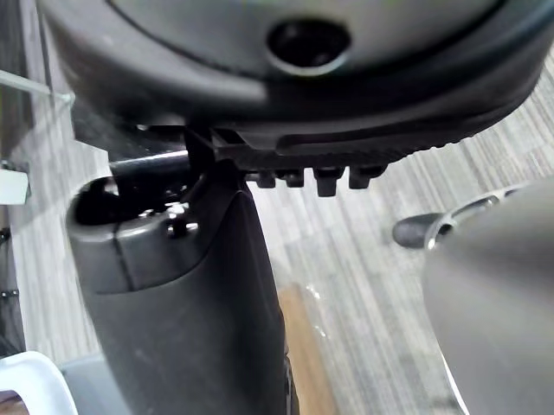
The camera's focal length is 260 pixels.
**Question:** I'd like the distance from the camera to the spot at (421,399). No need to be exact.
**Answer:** In this image, the depth of the spot at (421,399) is roughly 59 cm.

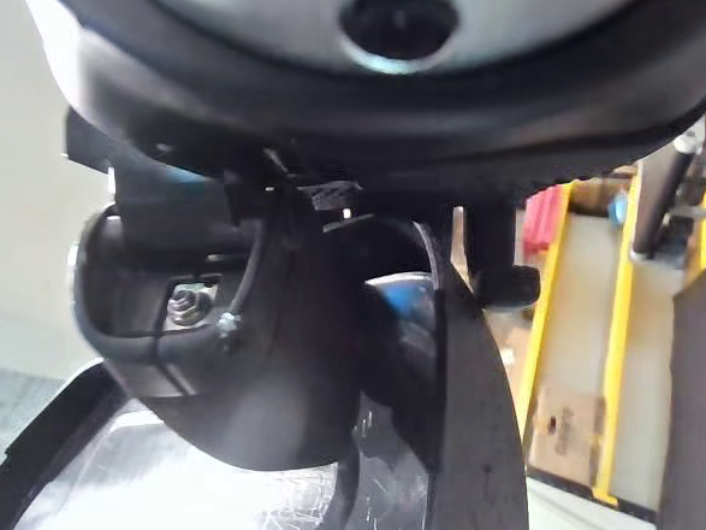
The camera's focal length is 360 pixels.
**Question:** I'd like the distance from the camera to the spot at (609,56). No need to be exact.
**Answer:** In this image, the depth of the spot at (609,56) is roughly 4 cm.

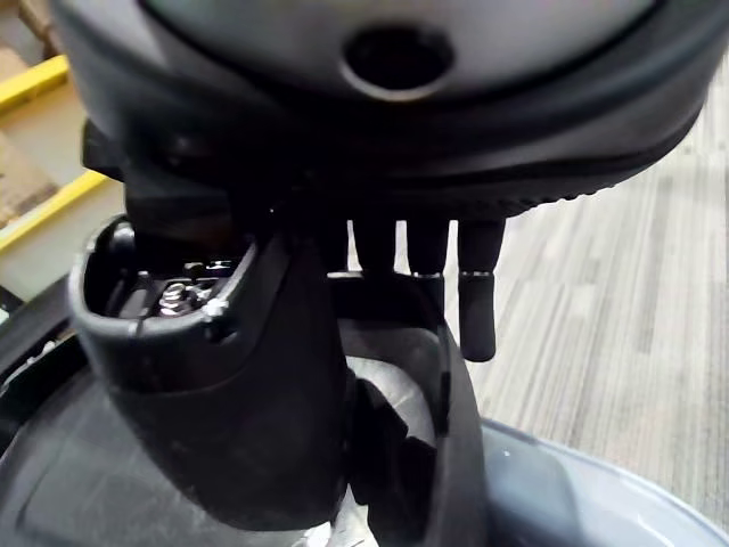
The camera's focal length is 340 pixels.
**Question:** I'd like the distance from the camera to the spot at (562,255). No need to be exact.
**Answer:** In this image, the depth of the spot at (562,255) is roughly 74 cm.

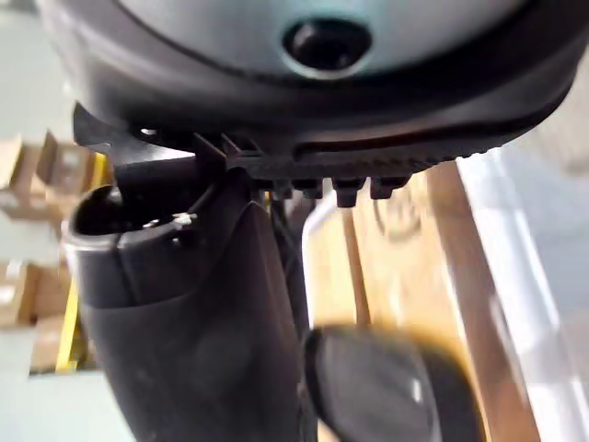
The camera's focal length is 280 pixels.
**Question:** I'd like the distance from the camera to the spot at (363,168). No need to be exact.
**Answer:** In this image, the depth of the spot at (363,168) is roughly 7 cm.

